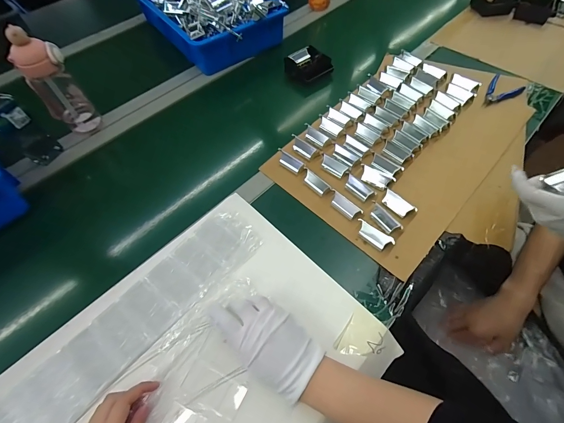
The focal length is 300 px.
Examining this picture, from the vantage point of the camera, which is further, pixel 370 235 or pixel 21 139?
pixel 21 139

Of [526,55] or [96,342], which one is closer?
[96,342]

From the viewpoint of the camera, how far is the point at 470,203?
0.516m

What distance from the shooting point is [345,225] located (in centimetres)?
50.0

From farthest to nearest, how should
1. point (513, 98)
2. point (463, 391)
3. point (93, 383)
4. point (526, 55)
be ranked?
1. point (526, 55)
2. point (513, 98)
3. point (463, 391)
4. point (93, 383)

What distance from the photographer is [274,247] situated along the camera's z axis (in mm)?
493

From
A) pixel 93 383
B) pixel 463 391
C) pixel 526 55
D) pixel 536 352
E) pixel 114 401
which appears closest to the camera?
pixel 114 401

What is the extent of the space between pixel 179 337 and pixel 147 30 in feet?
2.932

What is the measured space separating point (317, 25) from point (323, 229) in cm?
79.4

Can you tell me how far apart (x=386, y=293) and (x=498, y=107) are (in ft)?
1.686

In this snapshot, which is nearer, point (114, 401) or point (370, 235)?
point (114, 401)

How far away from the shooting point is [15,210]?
61.6cm

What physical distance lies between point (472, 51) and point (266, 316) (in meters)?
0.848

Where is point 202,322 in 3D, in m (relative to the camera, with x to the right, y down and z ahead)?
(-0.114, 0.159, 0.440)

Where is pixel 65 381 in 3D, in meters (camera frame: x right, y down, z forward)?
(-0.281, 0.220, 0.407)

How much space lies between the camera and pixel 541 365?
0.549m

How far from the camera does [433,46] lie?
2.522ft

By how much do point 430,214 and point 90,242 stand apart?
89.3 cm

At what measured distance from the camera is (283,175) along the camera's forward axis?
1.831 ft

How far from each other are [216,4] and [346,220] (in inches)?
25.67

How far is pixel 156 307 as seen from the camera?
1.453 ft

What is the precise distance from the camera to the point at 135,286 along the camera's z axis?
0.461m

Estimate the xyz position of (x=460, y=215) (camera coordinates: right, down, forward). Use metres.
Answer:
(0.307, 0.007, 0.504)
